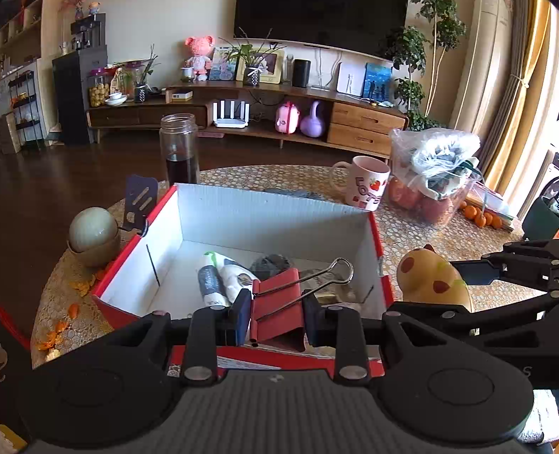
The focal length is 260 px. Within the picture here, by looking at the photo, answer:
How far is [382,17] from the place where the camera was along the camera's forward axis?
129.3cm

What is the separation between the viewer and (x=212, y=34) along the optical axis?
155.2 cm

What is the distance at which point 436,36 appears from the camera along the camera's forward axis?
3.888 feet

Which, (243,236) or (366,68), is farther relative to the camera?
(366,68)

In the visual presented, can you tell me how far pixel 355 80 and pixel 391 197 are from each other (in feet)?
5.143

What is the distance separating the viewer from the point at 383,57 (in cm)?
149.2

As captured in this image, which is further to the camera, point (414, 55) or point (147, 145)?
point (147, 145)

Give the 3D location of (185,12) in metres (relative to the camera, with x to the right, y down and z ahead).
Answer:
(-0.713, -1.650, 1.435)

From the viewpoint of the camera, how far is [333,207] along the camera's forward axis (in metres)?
0.342

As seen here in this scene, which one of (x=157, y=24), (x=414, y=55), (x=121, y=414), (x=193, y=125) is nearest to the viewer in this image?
(x=121, y=414)

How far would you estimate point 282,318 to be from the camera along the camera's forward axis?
4.87 inches

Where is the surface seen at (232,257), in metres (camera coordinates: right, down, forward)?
(-0.070, 0.046, 0.393)

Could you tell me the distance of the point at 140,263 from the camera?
0.271 meters

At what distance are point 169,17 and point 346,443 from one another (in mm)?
2372

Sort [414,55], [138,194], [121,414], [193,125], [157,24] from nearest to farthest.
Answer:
[121,414]
[138,194]
[193,125]
[414,55]
[157,24]

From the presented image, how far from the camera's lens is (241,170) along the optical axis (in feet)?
2.009

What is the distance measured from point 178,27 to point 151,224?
207.7 centimetres

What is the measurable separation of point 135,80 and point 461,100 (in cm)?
244.5

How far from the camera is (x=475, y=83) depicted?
1204 mm

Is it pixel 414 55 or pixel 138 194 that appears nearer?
pixel 138 194

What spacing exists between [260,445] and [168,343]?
0.054 meters

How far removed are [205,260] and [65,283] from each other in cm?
24.9

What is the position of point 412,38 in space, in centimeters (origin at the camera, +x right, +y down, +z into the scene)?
(84.1, -119.4, 119.5)
